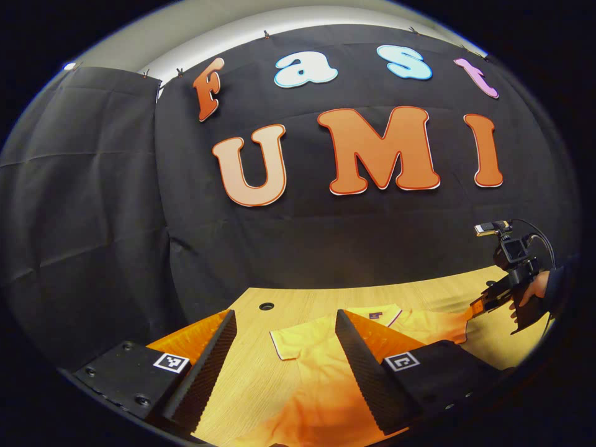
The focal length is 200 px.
the table at column 284, row 298 ↔ the spot at column 415, row 355 distance - 26.9 in
the spot at column 374, row 347 → the spot at column 200, row 219 length - 31.7 in
nearest to cam (the spot at column 187, row 232|the spot at column 139, row 293) - the spot at column 139, row 293
distance from the spot at column 139, row 293 to the spot at column 369, row 128 - 41.9 in
proximity winner the table at column 284, row 298 vs the spot at column 374, row 347 - the spot at column 374, row 347
which farther the spot at column 369, row 128 or the spot at column 200, row 219 - the spot at column 200, row 219
distant one of the spot at column 144, row 198, the spot at column 415, row 355 - the spot at column 144, row 198
